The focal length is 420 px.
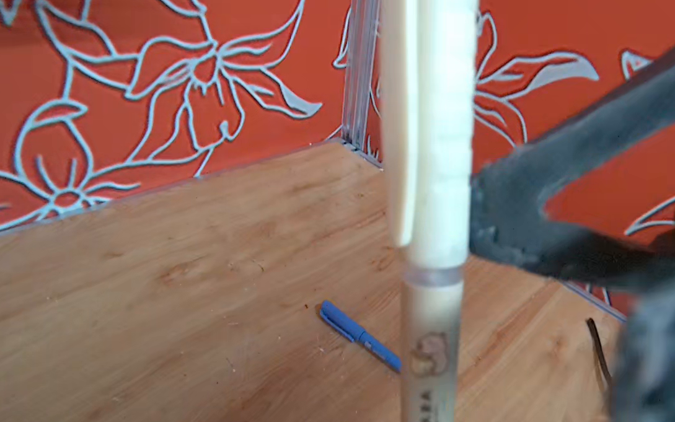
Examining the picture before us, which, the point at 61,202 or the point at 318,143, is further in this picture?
the point at 318,143

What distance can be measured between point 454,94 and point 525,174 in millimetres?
23

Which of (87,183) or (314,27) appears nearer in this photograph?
(87,183)

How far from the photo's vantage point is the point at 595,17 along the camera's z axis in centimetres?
48.1

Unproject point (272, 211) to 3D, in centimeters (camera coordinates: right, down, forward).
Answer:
(-8.2, 0.3, 60.2)

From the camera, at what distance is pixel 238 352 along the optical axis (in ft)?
1.35

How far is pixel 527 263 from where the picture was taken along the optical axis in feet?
0.26

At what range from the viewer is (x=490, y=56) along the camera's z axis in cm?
60.2

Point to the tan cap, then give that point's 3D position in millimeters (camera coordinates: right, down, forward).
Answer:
(433, 57), at (14, -20, 61)

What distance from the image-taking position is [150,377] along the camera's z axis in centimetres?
38.9

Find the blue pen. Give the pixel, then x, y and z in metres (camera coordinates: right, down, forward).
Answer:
(357, 336), at (0.024, 0.121, 0.422)

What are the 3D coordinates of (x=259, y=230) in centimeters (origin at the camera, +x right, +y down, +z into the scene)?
(-9.3, 2.6, 56.6)

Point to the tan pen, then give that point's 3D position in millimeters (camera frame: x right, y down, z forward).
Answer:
(427, 383), at (17, 31, 75)

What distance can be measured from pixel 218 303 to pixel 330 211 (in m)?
0.21

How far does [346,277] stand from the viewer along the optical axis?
503 mm

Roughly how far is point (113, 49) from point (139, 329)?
0.31 m

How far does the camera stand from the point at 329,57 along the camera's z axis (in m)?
0.76

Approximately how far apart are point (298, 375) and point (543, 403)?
24.1 centimetres

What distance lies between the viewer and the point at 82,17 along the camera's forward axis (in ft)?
1.73

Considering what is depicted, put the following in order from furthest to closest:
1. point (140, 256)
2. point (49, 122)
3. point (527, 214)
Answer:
point (49, 122)
point (140, 256)
point (527, 214)
